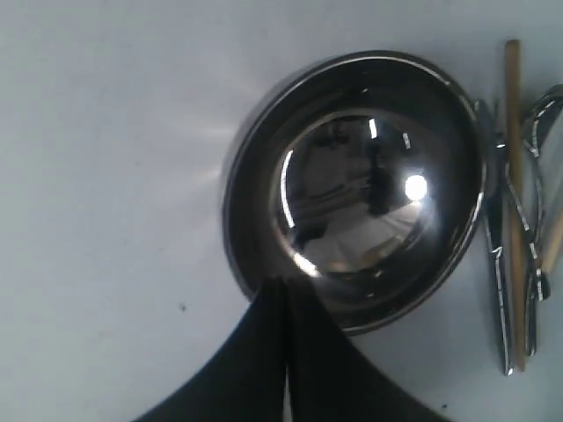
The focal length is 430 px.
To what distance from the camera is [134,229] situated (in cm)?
21.5

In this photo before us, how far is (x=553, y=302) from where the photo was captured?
0.307 metres

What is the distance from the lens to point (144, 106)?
8.08 inches

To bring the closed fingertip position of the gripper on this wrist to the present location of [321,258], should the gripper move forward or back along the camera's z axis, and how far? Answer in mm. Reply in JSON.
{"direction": "forward", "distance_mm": 80}

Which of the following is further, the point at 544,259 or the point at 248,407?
the point at 544,259

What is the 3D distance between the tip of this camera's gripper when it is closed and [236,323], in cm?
13.2

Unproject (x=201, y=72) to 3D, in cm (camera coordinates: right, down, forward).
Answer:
(-3.8, -5.7, 20.9)

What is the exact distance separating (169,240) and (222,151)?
5.3 cm

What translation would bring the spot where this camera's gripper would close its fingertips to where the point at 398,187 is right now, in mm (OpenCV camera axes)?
(52, -34, 77)

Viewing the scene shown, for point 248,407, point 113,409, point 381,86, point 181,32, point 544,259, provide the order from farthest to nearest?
point 544,259, point 113,409, point 181,32, point 381,86, point 248,407

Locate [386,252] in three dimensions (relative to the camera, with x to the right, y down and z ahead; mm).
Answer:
(49, 28, 199)

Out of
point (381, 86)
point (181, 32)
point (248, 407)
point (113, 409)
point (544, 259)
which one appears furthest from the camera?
point (544, 259)

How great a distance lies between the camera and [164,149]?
0.695ft

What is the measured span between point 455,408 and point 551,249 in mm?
126

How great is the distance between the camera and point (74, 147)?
0.200 m

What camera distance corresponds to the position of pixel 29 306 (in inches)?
8.18

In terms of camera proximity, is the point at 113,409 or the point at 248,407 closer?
the point at 248,407

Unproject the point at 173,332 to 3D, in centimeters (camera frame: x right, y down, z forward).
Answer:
(-5.7, 7.5, 23.2)

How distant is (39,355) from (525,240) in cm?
28.0

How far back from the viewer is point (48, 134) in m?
0.196

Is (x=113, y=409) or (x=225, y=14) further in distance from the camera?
(x=113, y=409)

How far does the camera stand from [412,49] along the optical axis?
9.35 inches

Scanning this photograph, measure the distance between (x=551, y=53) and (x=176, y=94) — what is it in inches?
8.88

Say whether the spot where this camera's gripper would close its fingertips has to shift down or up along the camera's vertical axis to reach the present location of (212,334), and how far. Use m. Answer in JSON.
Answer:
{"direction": "down", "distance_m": 0.047}

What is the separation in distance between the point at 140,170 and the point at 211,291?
0.075m

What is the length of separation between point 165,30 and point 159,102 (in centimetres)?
3.3

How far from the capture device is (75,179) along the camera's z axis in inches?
7.99
